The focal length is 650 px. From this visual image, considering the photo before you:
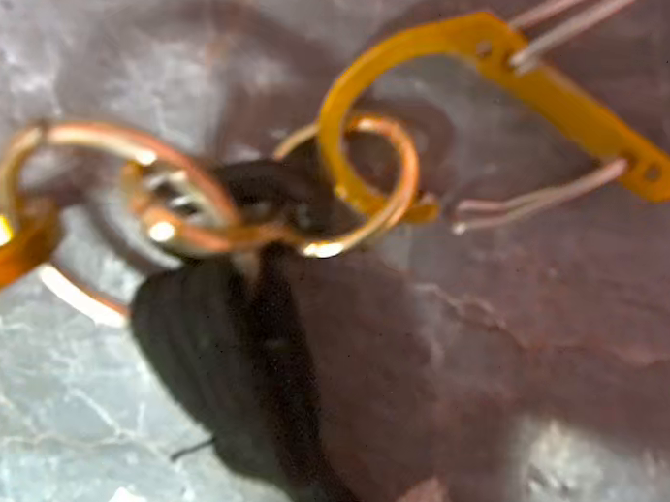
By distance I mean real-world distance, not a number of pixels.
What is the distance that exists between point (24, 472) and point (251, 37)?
0.252 feet

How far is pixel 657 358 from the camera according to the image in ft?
0.275

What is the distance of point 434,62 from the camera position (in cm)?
7.6

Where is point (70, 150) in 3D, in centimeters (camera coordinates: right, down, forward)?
(-3.5, -1.3, 8.9)

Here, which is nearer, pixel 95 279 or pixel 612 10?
pixel 612 10

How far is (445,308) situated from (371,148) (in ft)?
0.073

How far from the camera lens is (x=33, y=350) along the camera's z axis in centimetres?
10.2

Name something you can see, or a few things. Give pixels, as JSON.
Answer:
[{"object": "metal ring", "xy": [177, 206]}, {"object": "black strap", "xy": [239, 368]}]

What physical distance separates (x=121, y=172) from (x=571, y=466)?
7.2 cm

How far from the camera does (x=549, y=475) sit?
0.093 metres

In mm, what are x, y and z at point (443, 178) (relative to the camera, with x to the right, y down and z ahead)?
(14, -9, 81)

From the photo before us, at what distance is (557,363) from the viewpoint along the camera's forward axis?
0.284 ft

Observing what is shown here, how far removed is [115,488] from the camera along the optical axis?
108 mm

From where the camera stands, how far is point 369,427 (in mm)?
95

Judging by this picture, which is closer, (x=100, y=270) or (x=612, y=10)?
(x=612, y=10)

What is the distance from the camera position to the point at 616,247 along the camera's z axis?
8.0 centimetres
